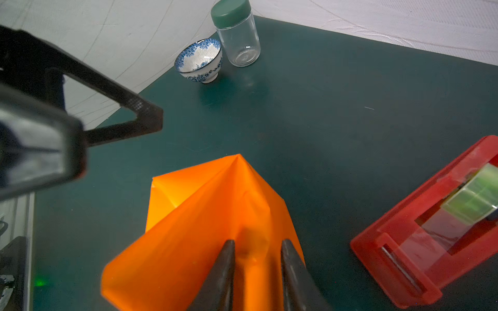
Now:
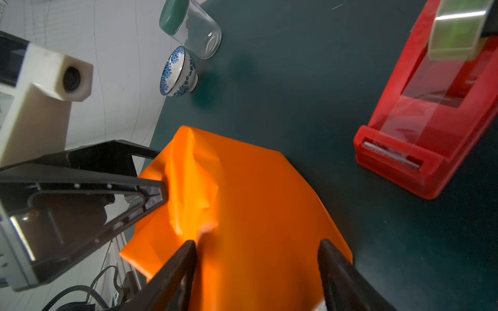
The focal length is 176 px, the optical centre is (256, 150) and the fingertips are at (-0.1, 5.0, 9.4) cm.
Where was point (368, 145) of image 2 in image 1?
[385, 251]
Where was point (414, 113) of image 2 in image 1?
[428, 247]
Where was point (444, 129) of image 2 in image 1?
[444, 269]
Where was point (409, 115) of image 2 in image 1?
[424, 246]
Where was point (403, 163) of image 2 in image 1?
[409, 283]
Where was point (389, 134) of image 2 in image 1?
[407, 254]
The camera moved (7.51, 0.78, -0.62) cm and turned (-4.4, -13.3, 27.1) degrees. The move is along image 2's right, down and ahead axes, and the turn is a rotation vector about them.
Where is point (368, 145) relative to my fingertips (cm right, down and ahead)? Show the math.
Same point in image 1: (385, 251)
Lens distortion: small
Without the rotation = (385, 251) rotated by (4.4, 13.3, -27.1) degrees = (496, 163)
Disparity in x = 496 - 368 = 128 px
Pixels from centre = 496 - 256 = 240 px
Depth = (focal length * move right - pixels from centre * move ahead) / disparity = (176 * 7.51 - 240 * (-0.62)) / 128 = (1321.76 - (-148.8)) / 128 = 1470.56 / 128 = 11.5 cm
Right of the camera = (x - centre x) * depth / focal length = (368 - 256) * 11.5 / 176 = 7.3 cm
Down from the camera = (y - centre y) * depth / focal length = (145 - 150) * 11.5 / 176 = -0.3 cm
Offset = (right, down, depth) - fingertips = (7.3, -0.3, 11.5) - (-0.1, 5.0, 9.4) = (7.4, -5.3, 2.1) cm
Would the fingertips close on that exact spot? no
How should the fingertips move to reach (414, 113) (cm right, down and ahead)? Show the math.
Same point in image 1: (428, 247)
Lens distortion: small
Without the rotation = (428, 247) rotated by (4.4, 13.3, -27.1) degrees = (562, 134)
Disparity in x = 562 - 414 = 148 px
Pixels from centre = 562 - 256 = 306 px
Depth = (focal length * move right - pixels from centre * move ahead) / disparity = (176 * 7.51 - 306 * (-0.62)) / 148 = (1321.76 - (-189.72)) / 148 = 1511.48 / 148 = 10.2 cm
Right of the camera ≈ 9.2 cm
Down from the camera ≈ -2.0 cm
Offset = (right, down, depth) - fingertips = (9.2, -2.0, 10.2) - (-0.1, 5.0, 9.4) = (9.3, -7.0, 0.8) cm
Would the fingertips close on that exact spot? no
